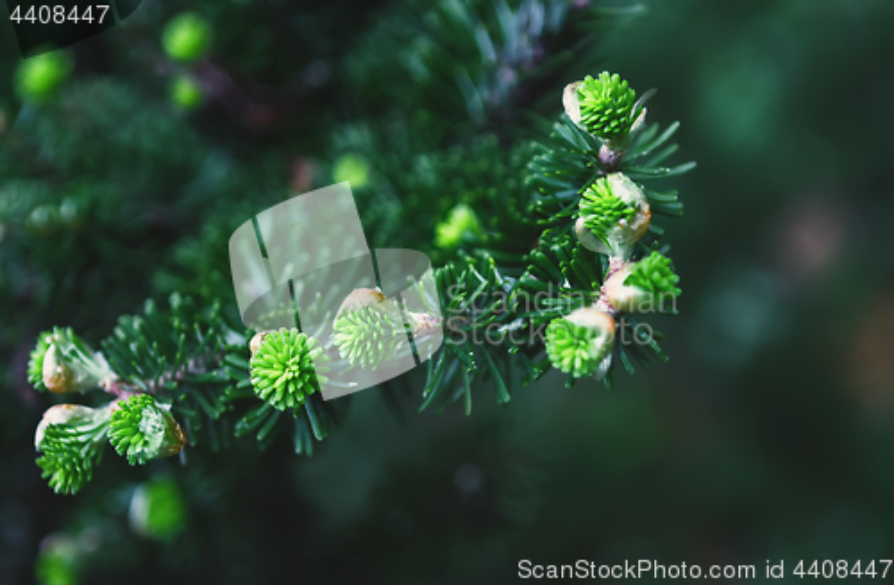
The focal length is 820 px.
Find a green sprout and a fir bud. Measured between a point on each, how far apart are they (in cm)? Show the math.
Green sprout: pixel (70, 446), depth ~ 16.1 cm
Fir bud: pixel (612, 215), depth ~ 15.4 cm
Offset across the image ~ 11.4 cm
Depth offset = 16.1 - 15.4 = 0.7 cm
Distance = sqrt(offset across the image**2 + depth offset**2) = sqrt(11.4**2 + 0.7**2) = 11.4 cm
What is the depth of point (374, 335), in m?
0.158
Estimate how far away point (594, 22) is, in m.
0.220
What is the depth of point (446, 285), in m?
0.173
